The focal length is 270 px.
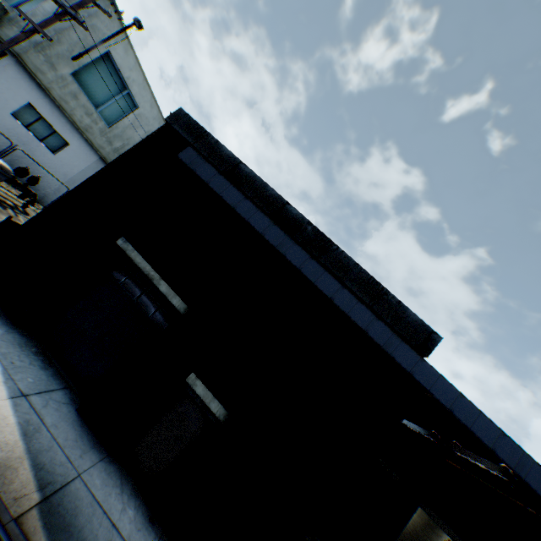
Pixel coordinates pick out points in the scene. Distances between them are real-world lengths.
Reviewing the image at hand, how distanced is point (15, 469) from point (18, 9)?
1573cm

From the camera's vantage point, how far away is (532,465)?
4711 millimetres

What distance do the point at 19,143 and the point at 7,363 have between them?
14.7 m

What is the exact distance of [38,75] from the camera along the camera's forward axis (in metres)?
12.9

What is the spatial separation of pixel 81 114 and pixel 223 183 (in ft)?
49.3

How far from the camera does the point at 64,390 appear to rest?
626 centimetres

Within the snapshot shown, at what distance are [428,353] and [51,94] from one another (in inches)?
782

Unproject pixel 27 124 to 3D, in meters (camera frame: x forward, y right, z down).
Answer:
(14.16, -12.73, -7.64)

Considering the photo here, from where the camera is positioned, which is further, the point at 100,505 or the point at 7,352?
the point at 7,352

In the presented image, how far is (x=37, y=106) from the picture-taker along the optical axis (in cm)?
1380

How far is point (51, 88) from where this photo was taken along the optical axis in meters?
13.6

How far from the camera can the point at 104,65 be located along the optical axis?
1473cm

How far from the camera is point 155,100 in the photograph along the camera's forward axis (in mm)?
18016

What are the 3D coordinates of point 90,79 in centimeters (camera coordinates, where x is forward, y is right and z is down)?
(1470, -981, -1036)

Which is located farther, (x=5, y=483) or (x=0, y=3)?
(x=0, y=3)

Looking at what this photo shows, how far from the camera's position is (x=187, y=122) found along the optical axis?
8297mm

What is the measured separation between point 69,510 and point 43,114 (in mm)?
17881

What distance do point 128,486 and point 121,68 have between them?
1933 centimetres

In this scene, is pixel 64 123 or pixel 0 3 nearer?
pixel 0 3

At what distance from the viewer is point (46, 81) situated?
1323 cm

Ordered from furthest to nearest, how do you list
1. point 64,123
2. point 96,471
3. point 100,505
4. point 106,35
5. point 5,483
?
point 64,123 > point 106,35 > point 96,471 > point 100,505 > point 5,483

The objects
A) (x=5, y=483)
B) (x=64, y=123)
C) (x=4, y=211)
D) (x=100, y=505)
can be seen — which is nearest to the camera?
(x=5, y=483)

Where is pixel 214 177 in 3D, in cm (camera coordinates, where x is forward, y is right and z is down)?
(623, -130, -215)
